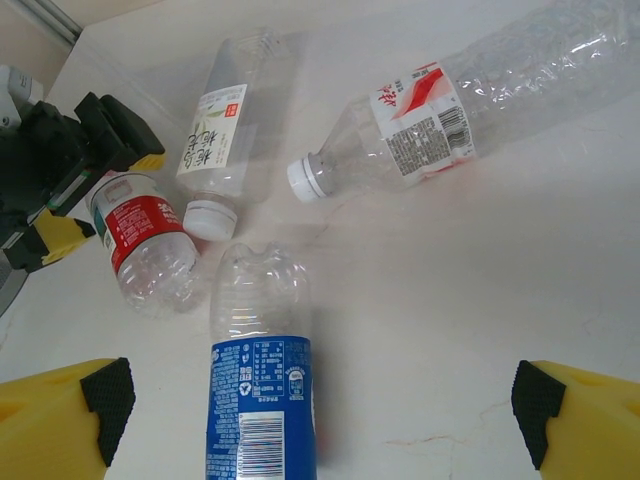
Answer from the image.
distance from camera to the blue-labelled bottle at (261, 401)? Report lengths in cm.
20.9
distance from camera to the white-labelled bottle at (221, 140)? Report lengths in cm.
31.1
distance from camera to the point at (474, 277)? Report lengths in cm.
23.7
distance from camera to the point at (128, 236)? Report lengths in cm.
30.0
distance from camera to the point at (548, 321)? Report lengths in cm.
21.2
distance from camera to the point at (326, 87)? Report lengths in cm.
35.6
